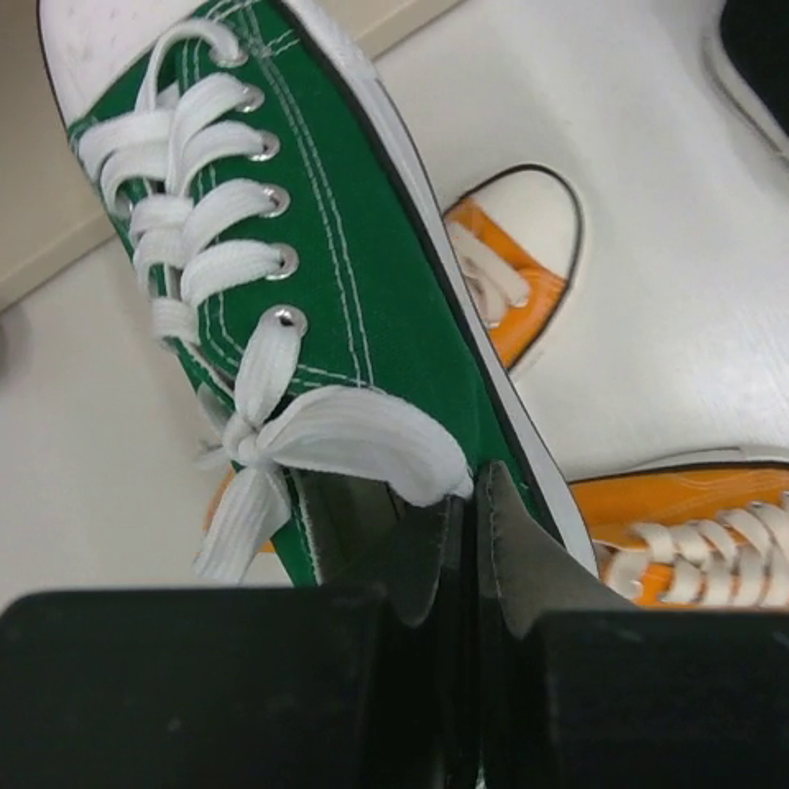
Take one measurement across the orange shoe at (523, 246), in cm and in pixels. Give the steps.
Real size ≈ 7.4 cm
Edges: (496, 180), (553, 317)
Size in pixels = √((553 - 496)² + (317 - 180)²) = 148 px
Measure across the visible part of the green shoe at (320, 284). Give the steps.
Real size ≈ 7.5 cm
Edges: (156, 334), (449, 246)
Size in pixels = √((449 - 156)² + (334 - 246)²) = 306 px
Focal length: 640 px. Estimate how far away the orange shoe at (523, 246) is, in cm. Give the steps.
Depth = focal length × real size / size in pixels = 640 × 7.4 / 148 = 32.0 cm
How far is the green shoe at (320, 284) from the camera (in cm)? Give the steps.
Depth = focal length × real size / size in pixels = 640 × 7.5 / 306 = 15.7 cm
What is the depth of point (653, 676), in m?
0.03
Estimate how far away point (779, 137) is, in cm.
33.7
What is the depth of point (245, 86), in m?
0.16
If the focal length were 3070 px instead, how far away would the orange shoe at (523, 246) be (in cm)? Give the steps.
Depth = focal length × real size / size in pixels = 3070 × 7.4 / 148 = 153.5 cm
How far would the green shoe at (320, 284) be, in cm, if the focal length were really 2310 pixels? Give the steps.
Depth = focal length × real size / size in pixels = 2310 × 7.5 / 306 = 56.6 cm
